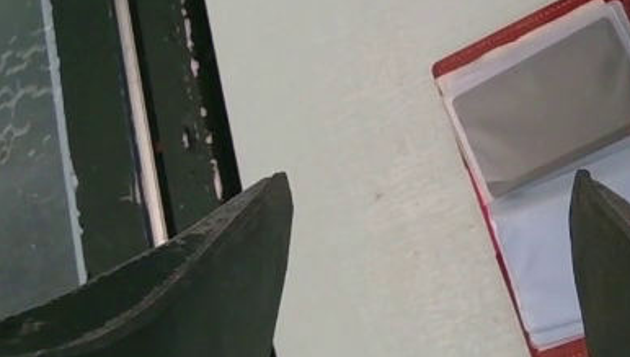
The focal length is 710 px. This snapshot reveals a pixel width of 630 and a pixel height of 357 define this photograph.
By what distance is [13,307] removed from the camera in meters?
0.535

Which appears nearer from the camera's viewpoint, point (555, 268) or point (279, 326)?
point (555, 268)

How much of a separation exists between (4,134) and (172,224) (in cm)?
17.9

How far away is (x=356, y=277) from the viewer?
38.1 centimetres

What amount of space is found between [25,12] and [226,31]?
19.5 cm

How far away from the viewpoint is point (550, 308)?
0.310 metres

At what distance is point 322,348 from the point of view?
39.2 cm

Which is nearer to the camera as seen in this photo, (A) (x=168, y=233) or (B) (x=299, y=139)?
(B) (x=299, y=139)

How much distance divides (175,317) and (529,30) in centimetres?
27.9

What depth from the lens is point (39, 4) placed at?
1.788 ft

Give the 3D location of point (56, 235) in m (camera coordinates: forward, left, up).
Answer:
(0.514, 0.171, -0.037)

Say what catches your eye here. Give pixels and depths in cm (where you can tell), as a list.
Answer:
- card holder (586, 163)
- grey rectangle (552, 103): 31.1 cm

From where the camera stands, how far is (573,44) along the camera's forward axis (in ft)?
1.002

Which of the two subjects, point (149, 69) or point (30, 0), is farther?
point (30, 0)

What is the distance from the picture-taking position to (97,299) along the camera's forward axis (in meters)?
0.092

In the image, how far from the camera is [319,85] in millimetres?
402

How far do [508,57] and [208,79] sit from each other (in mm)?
204

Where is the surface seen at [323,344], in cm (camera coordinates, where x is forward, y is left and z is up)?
(39.1, -0.7, -8.9)
